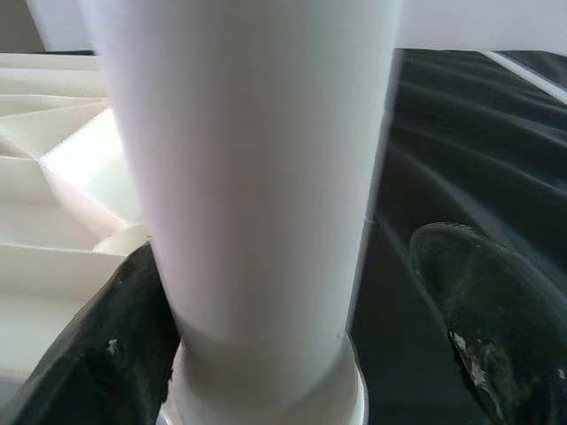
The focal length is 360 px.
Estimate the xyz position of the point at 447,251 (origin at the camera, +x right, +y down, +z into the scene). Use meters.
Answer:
(0.037, 0.010, 0.081)

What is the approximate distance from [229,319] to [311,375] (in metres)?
0.022

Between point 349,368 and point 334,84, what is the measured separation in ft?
0.205

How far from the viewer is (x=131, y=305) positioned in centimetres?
6.1

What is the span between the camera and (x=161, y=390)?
6.5 cm

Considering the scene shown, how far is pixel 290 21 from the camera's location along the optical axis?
38 millimetres

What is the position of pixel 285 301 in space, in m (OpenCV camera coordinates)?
(0.000, 0.015, 0.057)

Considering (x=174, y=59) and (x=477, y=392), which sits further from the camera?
(x=477, y=392)

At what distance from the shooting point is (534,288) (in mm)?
62

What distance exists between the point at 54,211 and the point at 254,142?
0.695 ft

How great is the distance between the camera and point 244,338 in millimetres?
62

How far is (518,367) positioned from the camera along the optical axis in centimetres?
6.1

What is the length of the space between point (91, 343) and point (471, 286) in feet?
0.233

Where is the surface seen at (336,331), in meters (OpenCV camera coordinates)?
(0.010, 0.024, 0.068)

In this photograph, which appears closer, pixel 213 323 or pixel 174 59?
pixel 174 59

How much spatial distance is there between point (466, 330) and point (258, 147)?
58mm

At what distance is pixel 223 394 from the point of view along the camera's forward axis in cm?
7.0

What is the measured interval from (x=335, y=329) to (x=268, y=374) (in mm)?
15

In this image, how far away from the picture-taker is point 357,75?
45 mm

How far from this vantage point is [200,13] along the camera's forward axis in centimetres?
3.9
